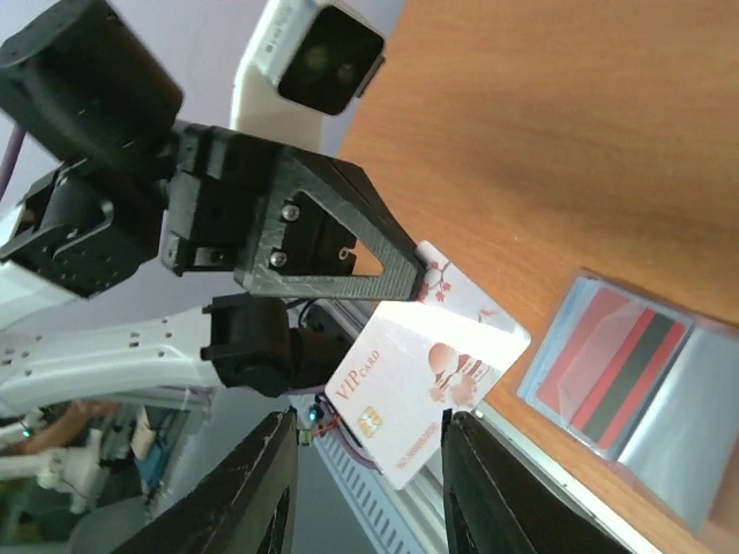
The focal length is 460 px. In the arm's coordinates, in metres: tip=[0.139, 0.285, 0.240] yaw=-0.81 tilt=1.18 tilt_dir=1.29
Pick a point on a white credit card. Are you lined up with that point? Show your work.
White credit card: at (427, 357)
Where the gripper would land if it went straight down: (715, 476)
Error right in the image ≈ -0.033 m
Error up in the image ≈ 0.035 m
Image right, in the arm's axes = (cos(yaw), sin(yaw)) = (cos(-0.81), sin(-0.81)) = (0.689, -0.724)
Image up, in the arm's axes = (-sin(yaw), cos(yaw)) = (0.724, 0.689)
Move = error right * image right + error up * image up = -0.033 * (0.689, -0.724) + 0.035 * (0.724, 0.689) = (0.003, 0.048) m
Goal = tip + move = (0.139, 0.285) + (0.003, 0.048) = (0.142, 0.333) m
Distance to move = sqrt(0.003^2 + 0.048^2) = 0.048 m
Lined up (within 0.02 m)? 0.048 >= 0.02, so no
